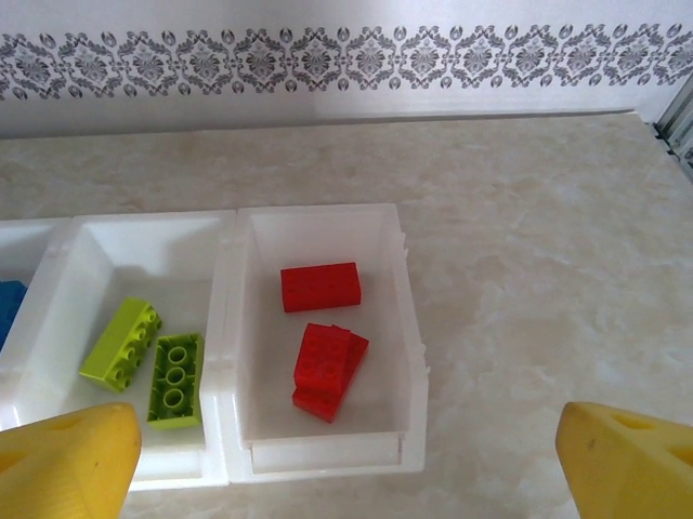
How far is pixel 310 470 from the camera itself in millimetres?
258

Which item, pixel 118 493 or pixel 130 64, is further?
pixel 130 64

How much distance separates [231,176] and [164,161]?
81 millimetres

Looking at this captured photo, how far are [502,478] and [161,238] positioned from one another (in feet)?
0.99

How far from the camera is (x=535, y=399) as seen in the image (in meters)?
0.32

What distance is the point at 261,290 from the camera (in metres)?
0.34

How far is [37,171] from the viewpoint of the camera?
17.90 inches

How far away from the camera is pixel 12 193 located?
436 mm

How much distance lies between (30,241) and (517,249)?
0.41m

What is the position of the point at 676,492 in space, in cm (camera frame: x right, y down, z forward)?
(4.9, 3.4, 6.3)

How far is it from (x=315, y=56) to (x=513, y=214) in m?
0.27

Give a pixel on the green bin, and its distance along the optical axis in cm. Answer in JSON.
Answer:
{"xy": [81, 243], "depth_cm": 30.5}

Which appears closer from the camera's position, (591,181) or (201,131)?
(591,181)

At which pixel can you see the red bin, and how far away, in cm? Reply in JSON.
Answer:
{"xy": [326, 211], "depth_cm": 32.1}

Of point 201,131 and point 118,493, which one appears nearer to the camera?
point 118,493

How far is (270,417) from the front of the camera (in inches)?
12.02

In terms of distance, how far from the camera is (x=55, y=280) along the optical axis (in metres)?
0.28

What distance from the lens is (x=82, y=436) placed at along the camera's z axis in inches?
2.96

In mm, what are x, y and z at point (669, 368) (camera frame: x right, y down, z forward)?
(256, 83, 334)
